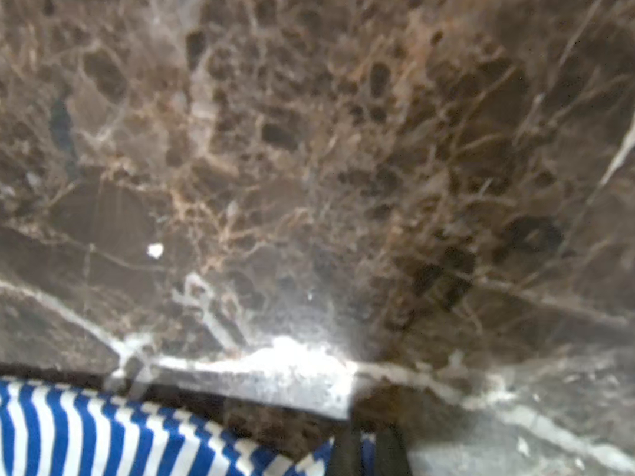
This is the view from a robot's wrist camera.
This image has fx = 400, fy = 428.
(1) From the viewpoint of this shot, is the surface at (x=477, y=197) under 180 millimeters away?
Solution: yes
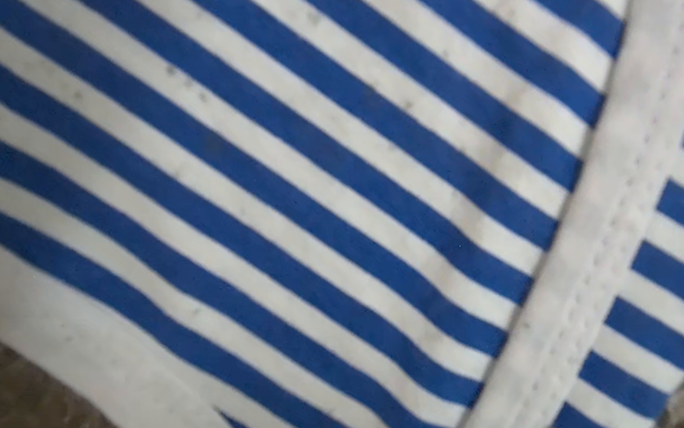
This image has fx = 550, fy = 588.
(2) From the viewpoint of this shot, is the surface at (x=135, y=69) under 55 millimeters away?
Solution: no
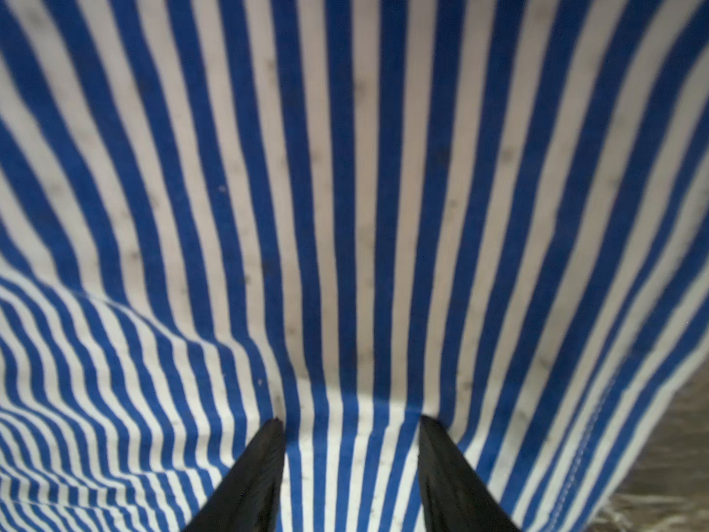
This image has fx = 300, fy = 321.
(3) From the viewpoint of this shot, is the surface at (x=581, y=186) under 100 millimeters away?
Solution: yes
